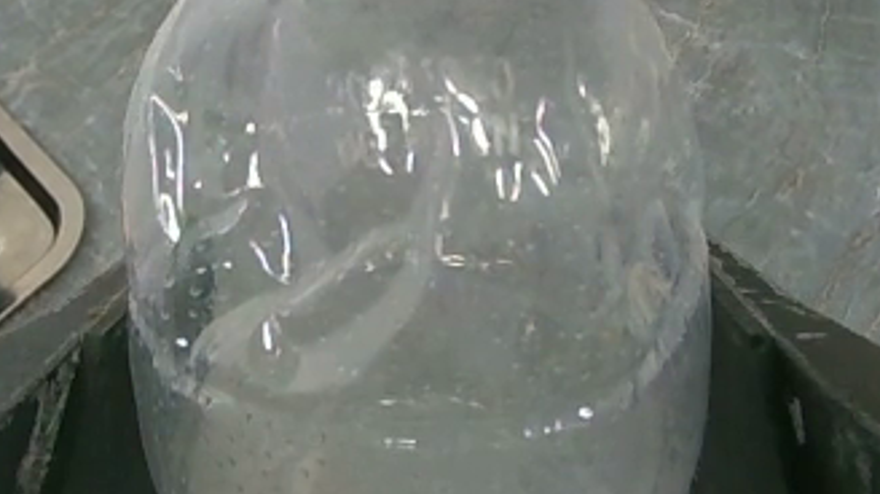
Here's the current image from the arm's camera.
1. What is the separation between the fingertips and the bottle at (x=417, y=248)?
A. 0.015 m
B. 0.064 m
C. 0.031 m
B.
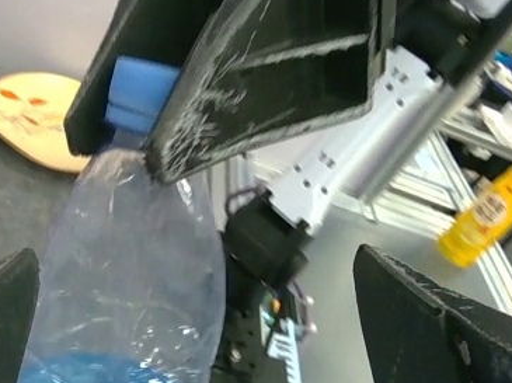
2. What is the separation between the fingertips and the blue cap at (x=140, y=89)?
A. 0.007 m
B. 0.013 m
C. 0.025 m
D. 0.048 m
D.
